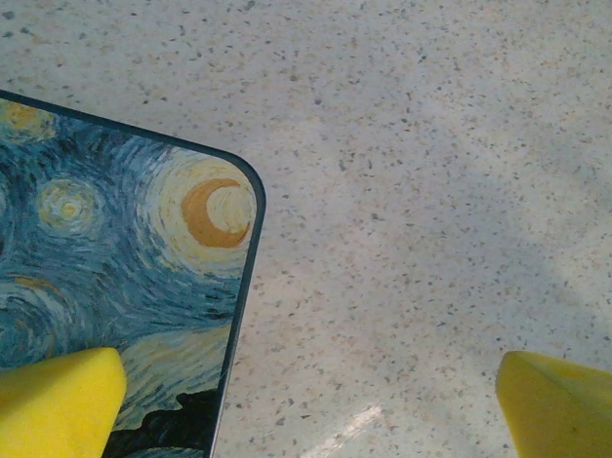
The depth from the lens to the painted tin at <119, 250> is 3.8in.
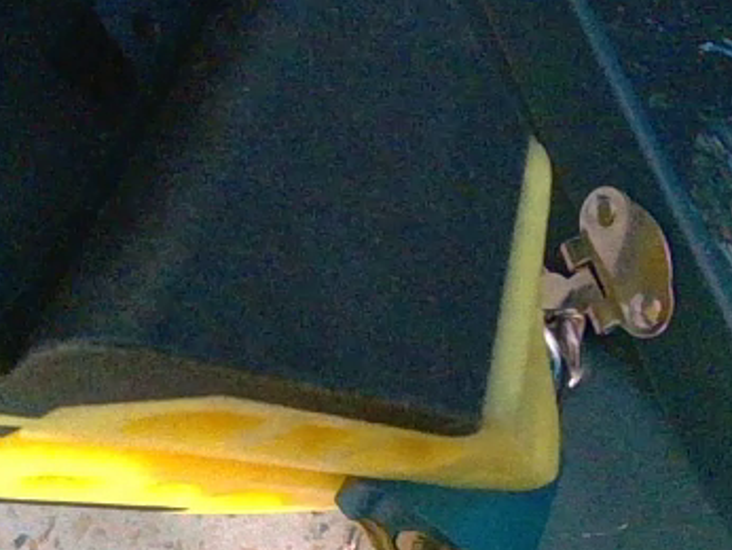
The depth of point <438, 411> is 2.6in.
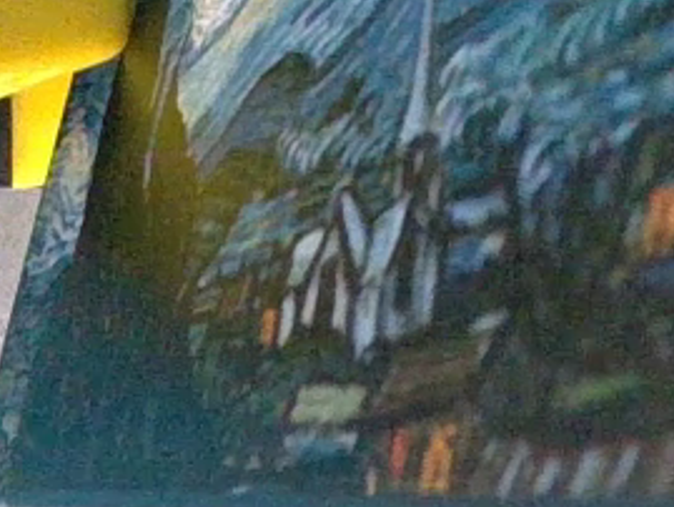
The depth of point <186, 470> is 3.0in.
